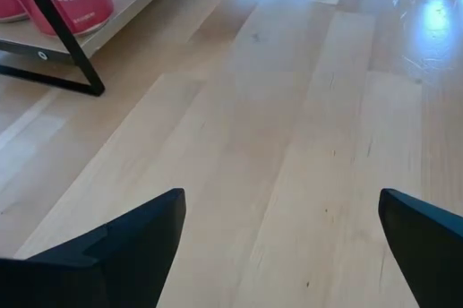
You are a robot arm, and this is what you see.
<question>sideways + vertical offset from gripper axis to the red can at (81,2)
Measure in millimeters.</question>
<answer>Left: 142mm, then up: 87mm</answer>
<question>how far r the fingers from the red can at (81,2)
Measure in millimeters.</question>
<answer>Roughly 224mm</answer>
